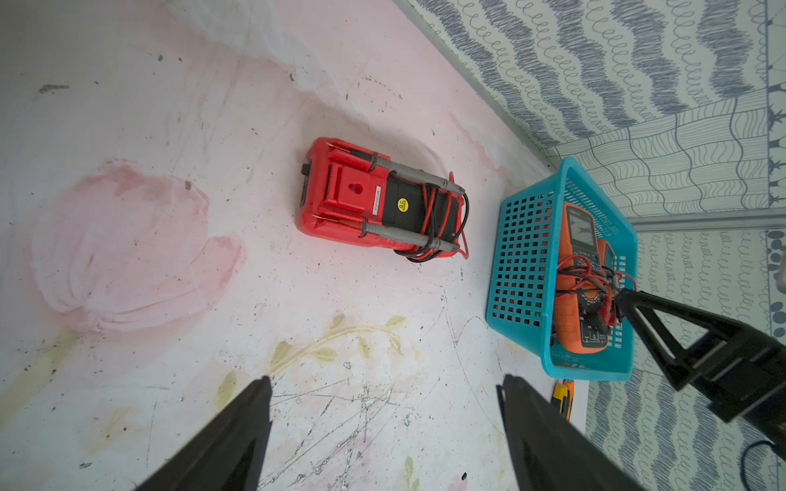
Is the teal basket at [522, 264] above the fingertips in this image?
Yes.
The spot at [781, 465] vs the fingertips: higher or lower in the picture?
Lower.
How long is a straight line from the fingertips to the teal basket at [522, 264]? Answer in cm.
Approximately 34.3 centimeters.
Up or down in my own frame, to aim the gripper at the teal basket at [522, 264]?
Down.
